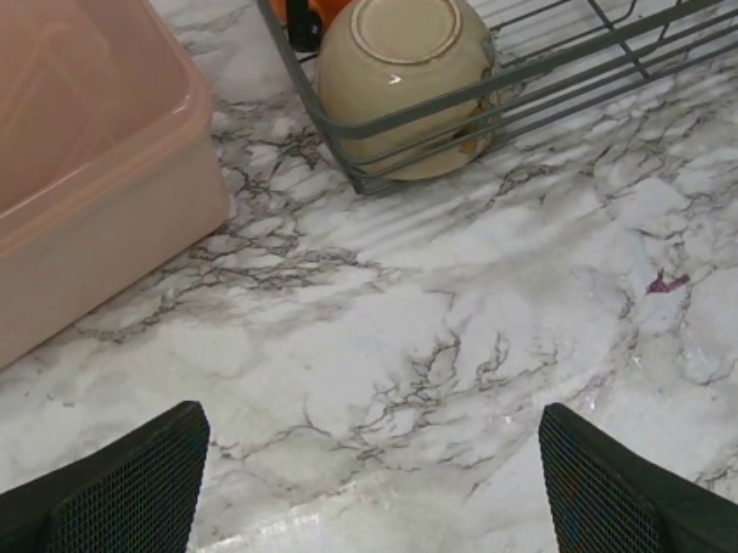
1. How far apart are pixel (369, 497) and pixel (408, 291) in real space, point to point?
Options: 2.5 inches | 4.7 inches | 8.8 inches
4.7 inches
2. Which of the two, pixel (696, 191) or pixel (219, 525), is further from the camera?
Options: pixel (219, 525) | pixel (696, 191)
pixel (696, 191)
3. hey which is further back, pixel (175, 492) or pixel (408, 291)
Options: pixel (408, 291) | pixel (175, 492)
pixel (408, 291)
4. depth from camera for pixel (654, 245)
Options: 23.6 inches | 15.8 inches | 7.0 inches | 10.5 inches
15.8 inches
5. Between pixel (696, 191) and pixel (175, 492), what's the distance?
Options: 6.3 inches | 9.7 inches | 15.0 inches
15.0 inches
6. What's the straight distance from pixel (219, 525) over to pixel (654, 245)?
Options: 18.8 inches | 11.5 inches
11.5 inches
7. Say the depth of pixel (369, 497).
Options: 13.9 inches | 27.5 inches | 7.0 inches
13.9 inches
8. Is pixel (347, 62) less than 30 inches from the camera?
Options: Yes | No
Yes
